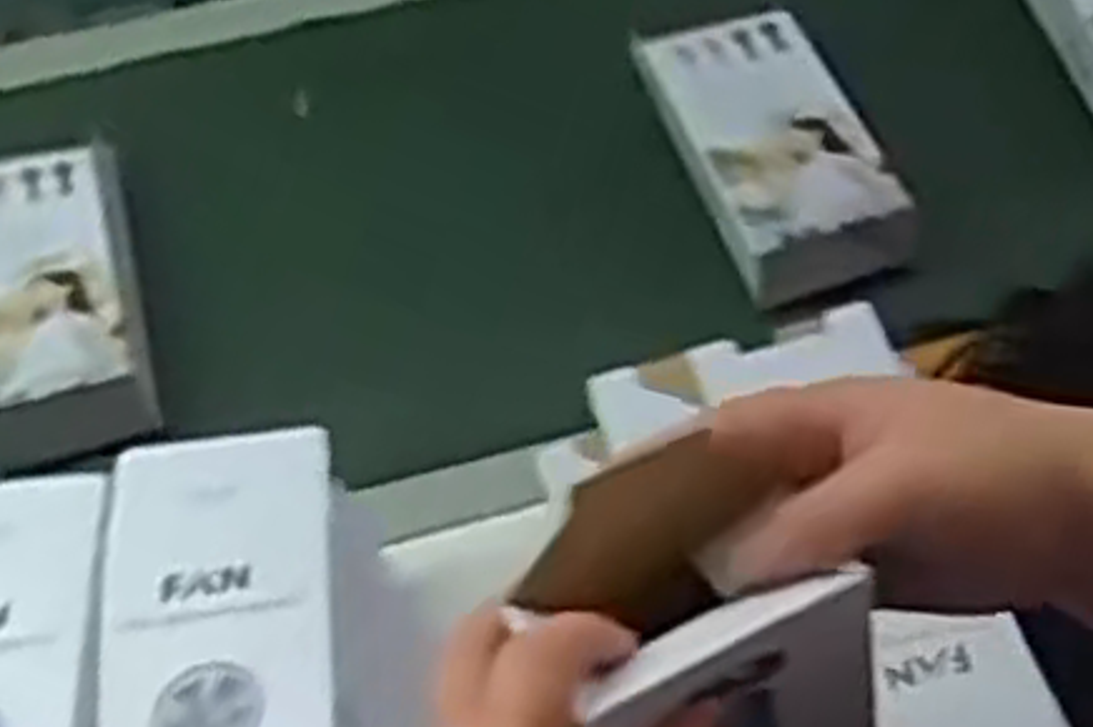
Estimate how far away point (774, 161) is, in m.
0.982
